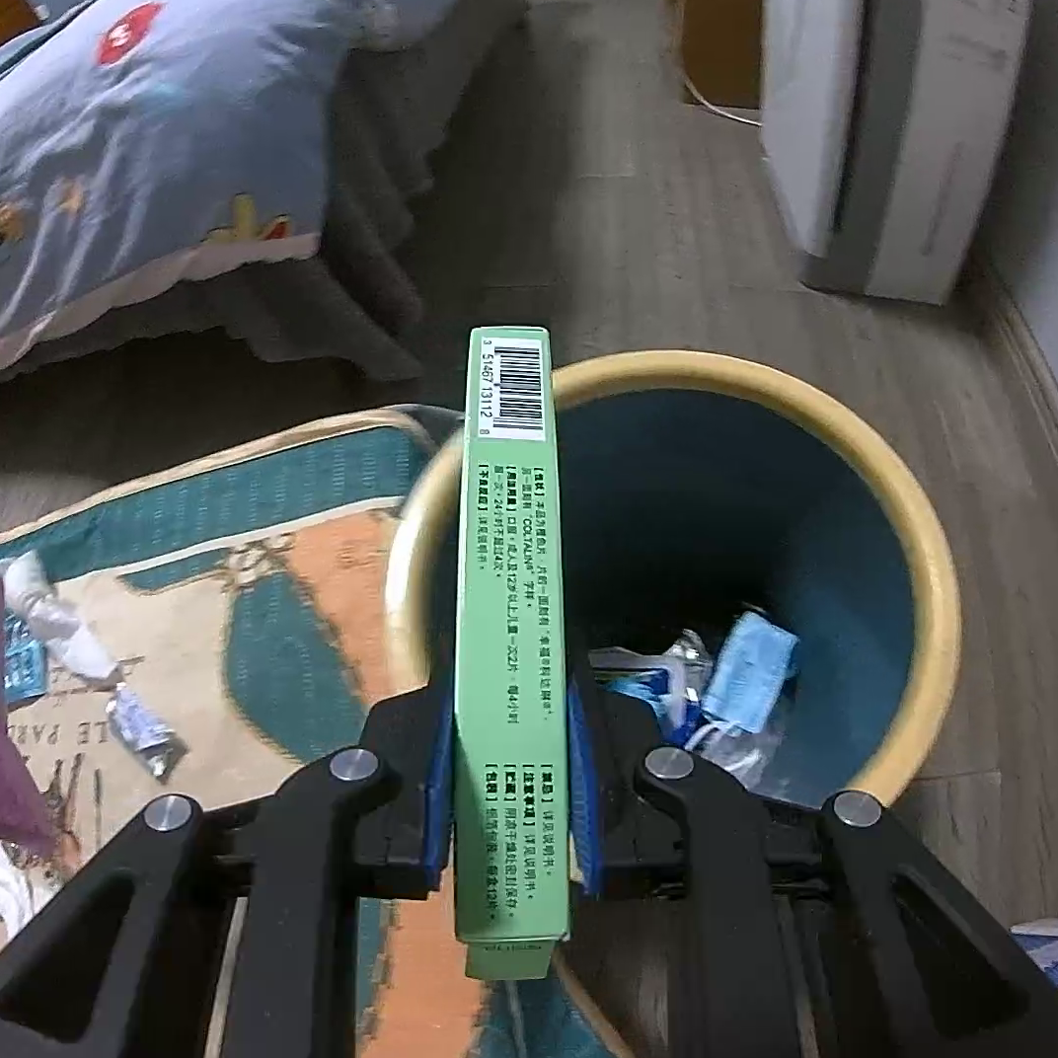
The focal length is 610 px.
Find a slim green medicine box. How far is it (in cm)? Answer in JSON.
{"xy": [508, 648], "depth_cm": 10.0}
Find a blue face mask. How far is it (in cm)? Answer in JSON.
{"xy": [751, 667], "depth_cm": 37.2}
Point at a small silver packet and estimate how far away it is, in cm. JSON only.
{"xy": [144, 728], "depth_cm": 26.3}
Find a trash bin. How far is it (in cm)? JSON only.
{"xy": [928, 550], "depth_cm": 23.1}
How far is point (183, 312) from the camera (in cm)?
54.5
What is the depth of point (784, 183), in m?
0.738
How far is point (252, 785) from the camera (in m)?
0.253
